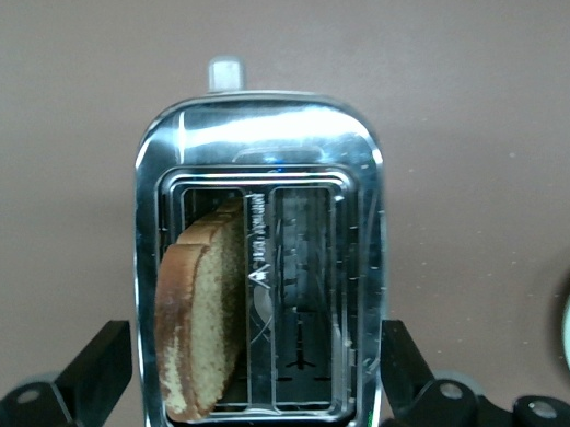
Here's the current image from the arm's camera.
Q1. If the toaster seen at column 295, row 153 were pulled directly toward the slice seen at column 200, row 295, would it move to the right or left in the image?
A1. left

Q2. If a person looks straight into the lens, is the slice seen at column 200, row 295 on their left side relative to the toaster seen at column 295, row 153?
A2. no

